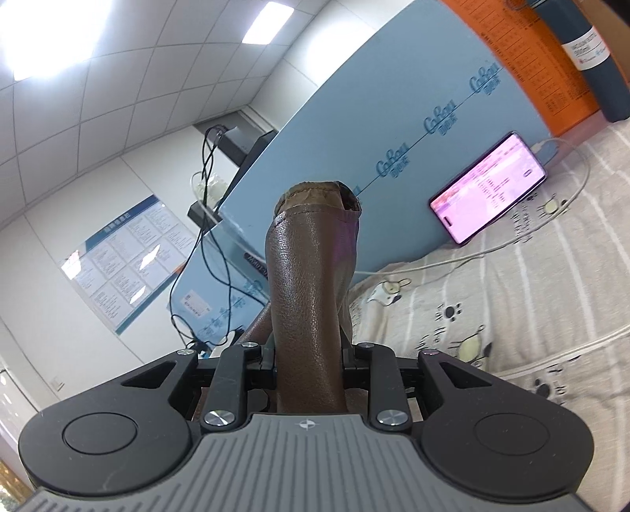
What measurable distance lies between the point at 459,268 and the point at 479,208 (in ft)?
0.309

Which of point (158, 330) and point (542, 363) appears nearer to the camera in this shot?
point (542, 363)

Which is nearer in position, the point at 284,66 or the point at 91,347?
the point at 91,347

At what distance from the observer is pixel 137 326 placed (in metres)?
1.952

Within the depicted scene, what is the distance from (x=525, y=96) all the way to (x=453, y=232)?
8.59 inches

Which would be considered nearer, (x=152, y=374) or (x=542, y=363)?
(x=152, y=374)

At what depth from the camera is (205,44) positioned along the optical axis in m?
2.089

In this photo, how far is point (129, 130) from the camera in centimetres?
228.5

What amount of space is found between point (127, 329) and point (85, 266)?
2.043ft

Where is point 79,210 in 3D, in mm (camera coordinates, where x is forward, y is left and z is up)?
(1983, 1980, 452)

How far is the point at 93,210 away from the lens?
2074mm

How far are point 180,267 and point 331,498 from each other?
262.3 centimetres

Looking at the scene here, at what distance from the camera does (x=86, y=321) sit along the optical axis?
1.698 metres

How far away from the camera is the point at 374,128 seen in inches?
13.38

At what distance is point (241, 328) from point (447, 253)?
1.671 ft

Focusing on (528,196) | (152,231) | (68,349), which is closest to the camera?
(528,196)

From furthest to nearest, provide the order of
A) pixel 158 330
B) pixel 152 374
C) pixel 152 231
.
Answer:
pixel 152 231, pixel 158 330, pixel 152 374

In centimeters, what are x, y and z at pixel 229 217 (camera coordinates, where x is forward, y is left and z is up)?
(46.6, 12.5, 7.2)

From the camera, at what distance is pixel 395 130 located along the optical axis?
332 mm

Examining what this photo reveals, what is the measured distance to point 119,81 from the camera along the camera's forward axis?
1.625 m

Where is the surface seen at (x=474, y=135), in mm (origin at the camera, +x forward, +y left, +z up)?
(302, -211, 158)

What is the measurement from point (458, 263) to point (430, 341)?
107 millimetres

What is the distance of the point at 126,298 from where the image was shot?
199.1 centimetres
